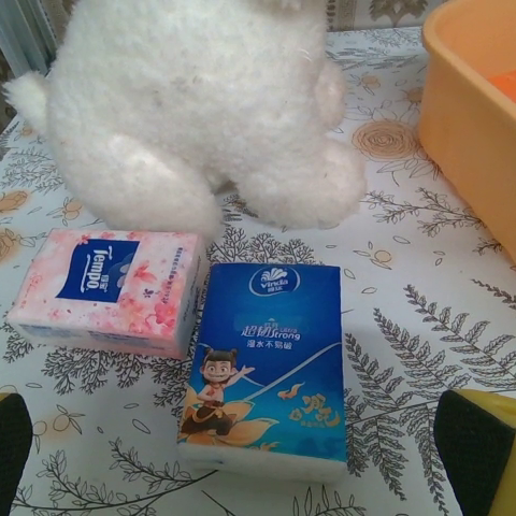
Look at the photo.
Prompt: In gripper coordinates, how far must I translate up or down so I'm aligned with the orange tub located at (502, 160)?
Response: 3.6 centimeters up.

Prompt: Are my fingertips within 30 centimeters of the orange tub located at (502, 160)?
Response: Yes.

